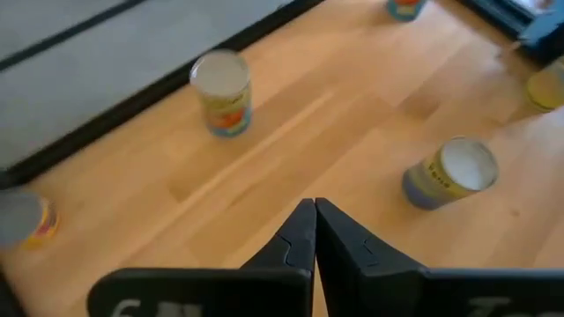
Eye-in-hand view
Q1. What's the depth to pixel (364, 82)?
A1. ~18.7 in

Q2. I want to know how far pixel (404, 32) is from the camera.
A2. ~20.8 in

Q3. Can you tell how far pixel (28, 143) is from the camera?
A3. ~48.7 in

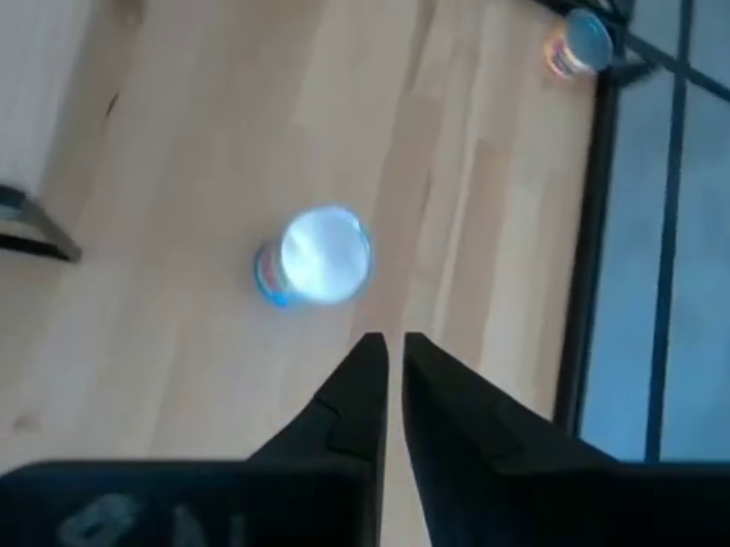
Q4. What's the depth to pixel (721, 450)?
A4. ~74.9 in

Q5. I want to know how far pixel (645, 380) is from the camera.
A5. ~67.7 in

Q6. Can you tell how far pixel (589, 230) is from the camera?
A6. ~21.9 in

